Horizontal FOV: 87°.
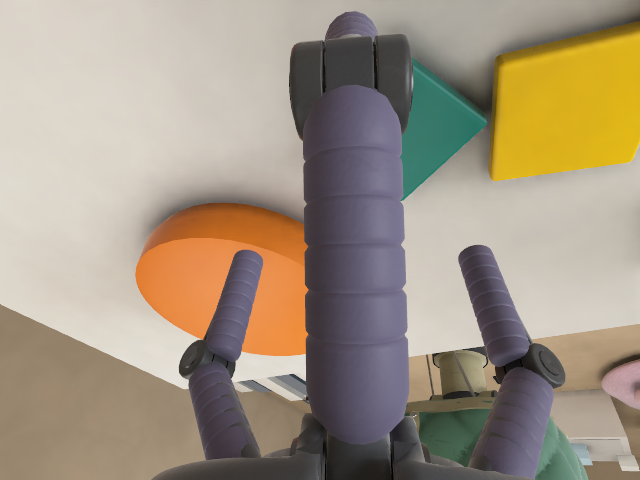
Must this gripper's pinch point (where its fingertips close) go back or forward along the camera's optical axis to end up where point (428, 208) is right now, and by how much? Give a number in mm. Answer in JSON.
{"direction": "forward", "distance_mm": 58}

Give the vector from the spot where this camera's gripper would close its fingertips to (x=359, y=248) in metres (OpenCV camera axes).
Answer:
(-0.009, 0.014, -0.091)

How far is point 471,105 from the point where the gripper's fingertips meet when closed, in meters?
0.064

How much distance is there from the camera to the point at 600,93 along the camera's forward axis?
12.6 centimetres

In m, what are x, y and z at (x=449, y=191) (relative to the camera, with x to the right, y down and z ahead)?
(0.069, -0.026, 0.179)

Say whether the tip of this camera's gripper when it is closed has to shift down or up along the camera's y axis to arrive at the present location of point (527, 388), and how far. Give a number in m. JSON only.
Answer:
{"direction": "down", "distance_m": 0.057}

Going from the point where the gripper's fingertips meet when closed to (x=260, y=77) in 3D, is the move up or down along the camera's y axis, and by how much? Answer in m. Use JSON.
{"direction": "up", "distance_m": 0.058}

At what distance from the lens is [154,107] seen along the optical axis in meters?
0.167

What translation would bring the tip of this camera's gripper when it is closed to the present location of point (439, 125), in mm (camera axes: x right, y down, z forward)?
(37, -35, 12)

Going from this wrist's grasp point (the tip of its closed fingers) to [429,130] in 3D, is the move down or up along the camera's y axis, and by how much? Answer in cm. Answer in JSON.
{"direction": "up", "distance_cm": 3.4}

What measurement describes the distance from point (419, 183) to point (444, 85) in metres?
0.046

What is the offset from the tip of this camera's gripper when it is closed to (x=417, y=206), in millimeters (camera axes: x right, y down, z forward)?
(41, -5, 58)

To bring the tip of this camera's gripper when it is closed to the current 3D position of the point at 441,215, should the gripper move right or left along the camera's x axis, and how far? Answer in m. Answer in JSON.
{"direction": "right", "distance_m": 0.055}

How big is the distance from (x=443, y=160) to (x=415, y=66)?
4.4 centimetres

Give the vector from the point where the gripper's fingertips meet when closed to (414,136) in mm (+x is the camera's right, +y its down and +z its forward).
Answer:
(27, -32, 17)

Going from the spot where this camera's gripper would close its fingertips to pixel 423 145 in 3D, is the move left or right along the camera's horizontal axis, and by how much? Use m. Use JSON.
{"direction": "right", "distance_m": 0.032}

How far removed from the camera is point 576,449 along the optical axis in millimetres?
2309

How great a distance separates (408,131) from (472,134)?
0.088ft

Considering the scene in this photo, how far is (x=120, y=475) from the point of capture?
216.3 centimetres

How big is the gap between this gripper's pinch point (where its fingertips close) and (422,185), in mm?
64
